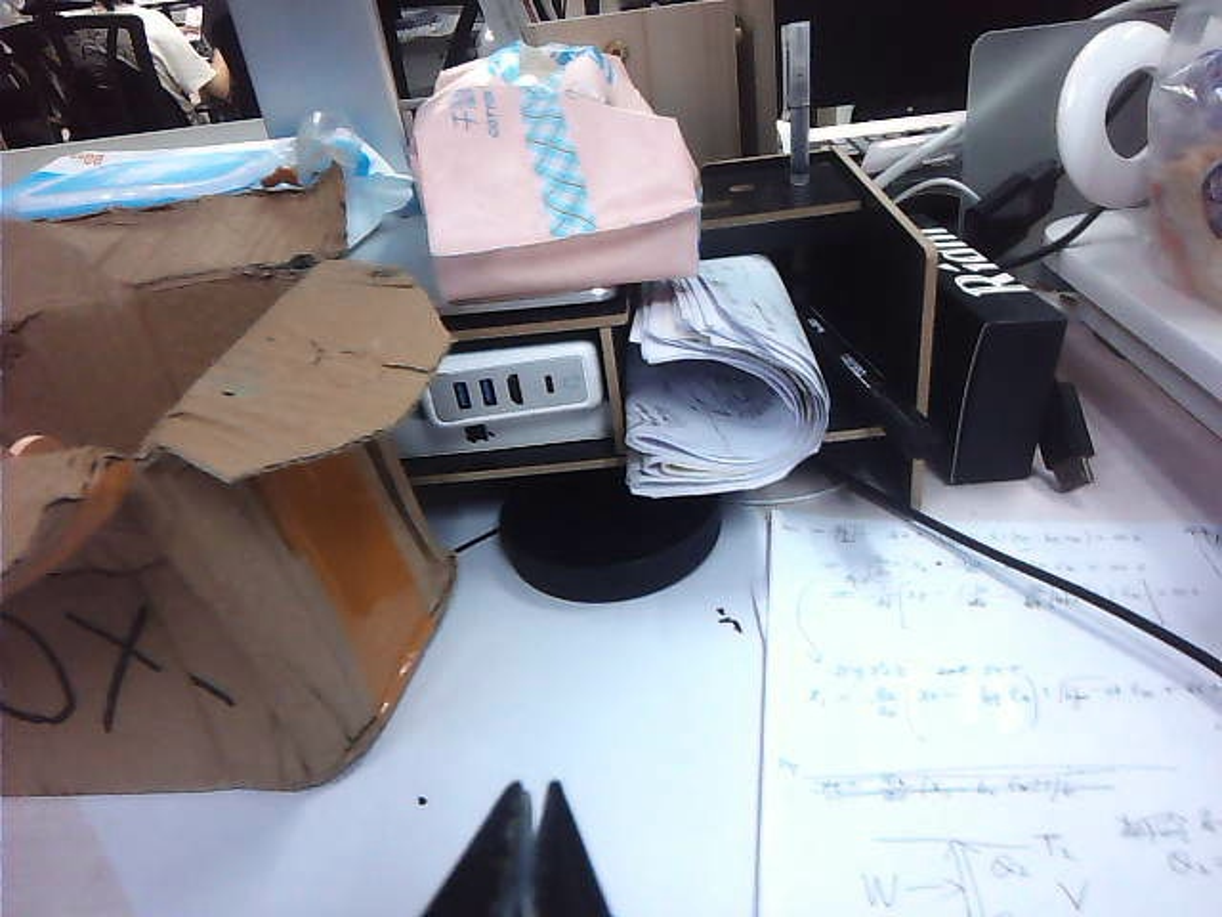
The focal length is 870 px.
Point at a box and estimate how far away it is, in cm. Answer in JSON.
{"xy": [226, 581], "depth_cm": 23.7}
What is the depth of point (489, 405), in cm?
37.0
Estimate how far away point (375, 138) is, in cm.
46.9
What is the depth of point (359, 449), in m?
0.296
